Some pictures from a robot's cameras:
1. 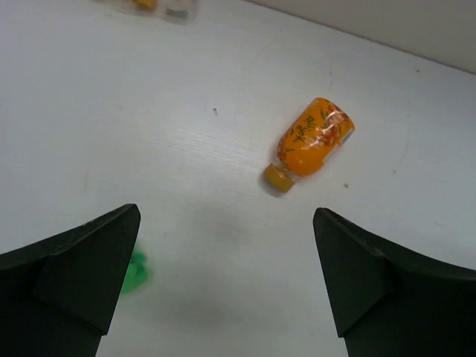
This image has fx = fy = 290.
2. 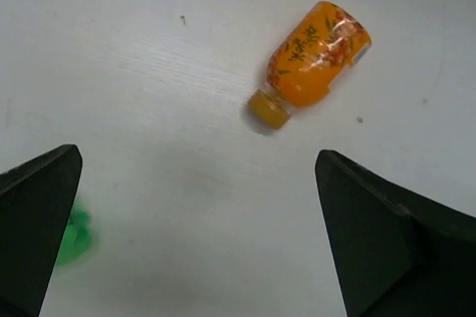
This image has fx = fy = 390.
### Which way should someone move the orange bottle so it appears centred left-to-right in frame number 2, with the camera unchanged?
left

